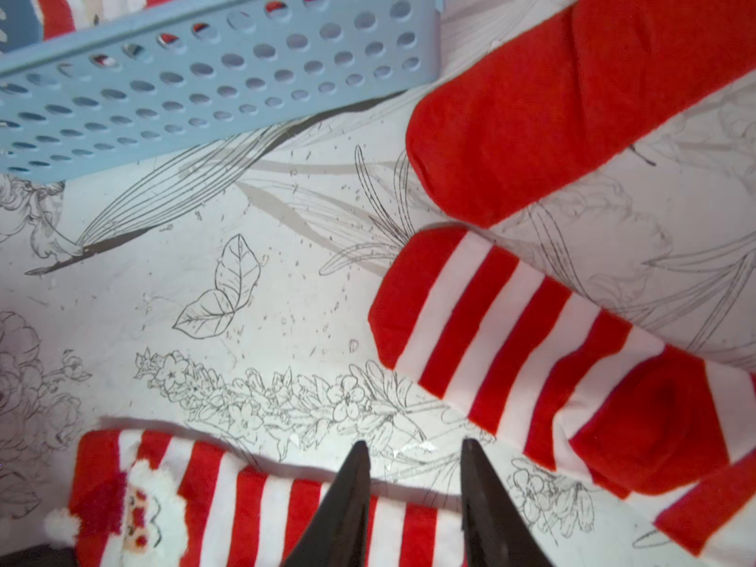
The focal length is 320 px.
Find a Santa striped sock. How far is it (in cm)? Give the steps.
Position in the image: (738, 461)
Opposite edges: (599, 484), (667, 345)
Size in pixels = sqrt((667 - 599)^2 + (484 - 345)^2) = 155 px
Physical size ≈ 6.6 cm
Depth = focal length * physical size / size in pixels = 320 * 6.6 / 155 = 13.6 cm
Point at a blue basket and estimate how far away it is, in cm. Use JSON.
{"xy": [193, 72], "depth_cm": 14.1}
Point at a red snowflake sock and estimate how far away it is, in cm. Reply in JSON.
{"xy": [571, 91], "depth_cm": 16.1}
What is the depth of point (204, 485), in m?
0.17
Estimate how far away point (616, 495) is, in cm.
14.4
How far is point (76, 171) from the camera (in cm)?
20.2
